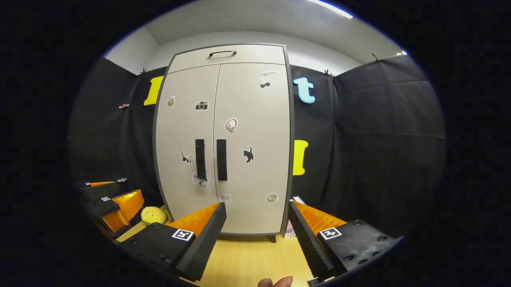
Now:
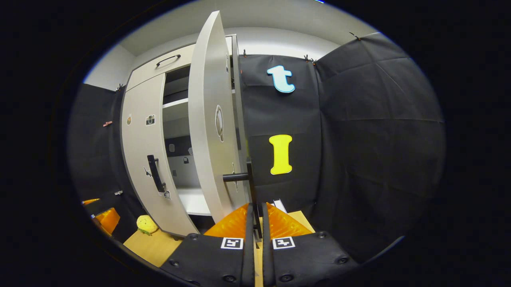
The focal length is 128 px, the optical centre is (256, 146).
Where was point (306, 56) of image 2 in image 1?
[326, 71]
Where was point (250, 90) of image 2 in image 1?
hidden
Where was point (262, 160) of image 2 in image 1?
hidden
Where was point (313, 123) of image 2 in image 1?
[326, 132]
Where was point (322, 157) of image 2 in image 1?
[330, 162]
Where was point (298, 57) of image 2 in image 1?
[320, 71]
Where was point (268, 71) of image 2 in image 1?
[294, 81]
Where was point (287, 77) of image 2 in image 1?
[310, 89]
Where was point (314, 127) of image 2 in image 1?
[327, 136]
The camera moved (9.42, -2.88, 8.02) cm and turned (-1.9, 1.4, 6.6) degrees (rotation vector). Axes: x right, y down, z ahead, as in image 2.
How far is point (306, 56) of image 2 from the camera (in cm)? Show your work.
Same point in image 1: (326, 71)
Lens distortion: too large to triangulate
Depth ≈ 56.2 cm
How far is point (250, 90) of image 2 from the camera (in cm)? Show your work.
Same point in image 1: hidden, so can't triangulate
Depth ≈ 53.6 cm
